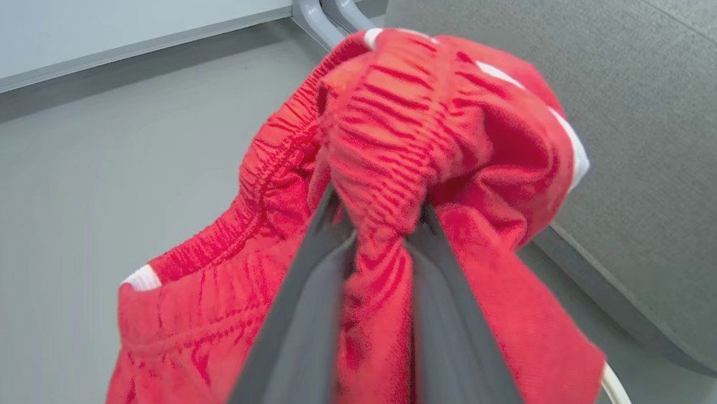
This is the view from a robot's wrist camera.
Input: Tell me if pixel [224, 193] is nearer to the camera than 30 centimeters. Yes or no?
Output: No
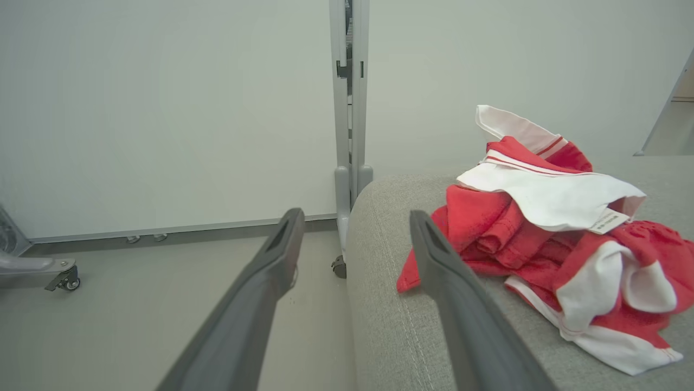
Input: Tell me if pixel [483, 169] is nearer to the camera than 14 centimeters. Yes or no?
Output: No
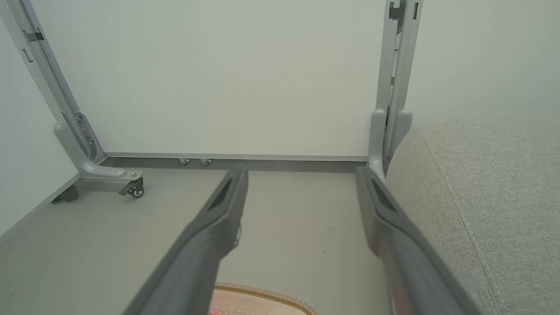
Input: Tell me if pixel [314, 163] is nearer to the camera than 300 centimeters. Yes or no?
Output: Yes
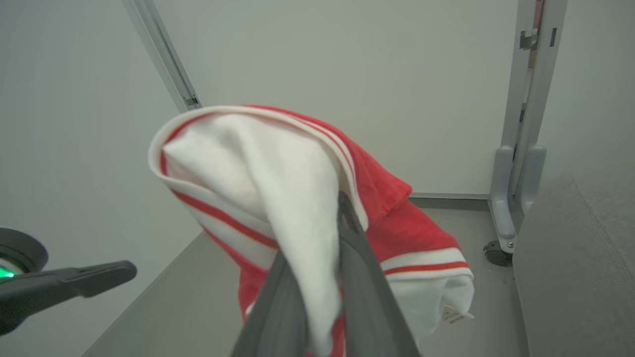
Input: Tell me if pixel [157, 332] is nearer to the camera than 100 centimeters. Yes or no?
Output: Yes
